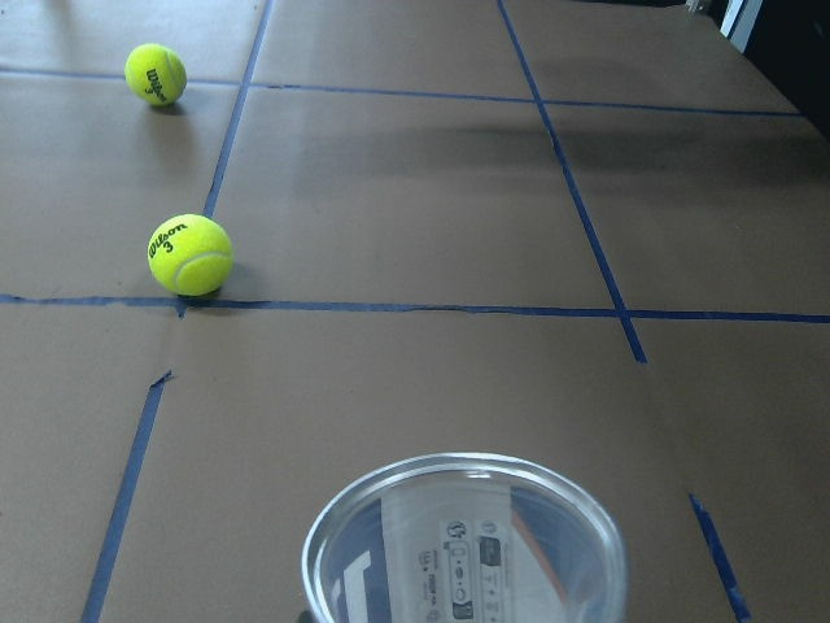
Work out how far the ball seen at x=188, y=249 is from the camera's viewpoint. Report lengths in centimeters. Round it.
Approximately 49 centimetres.
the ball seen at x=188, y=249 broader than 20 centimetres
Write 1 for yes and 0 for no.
0
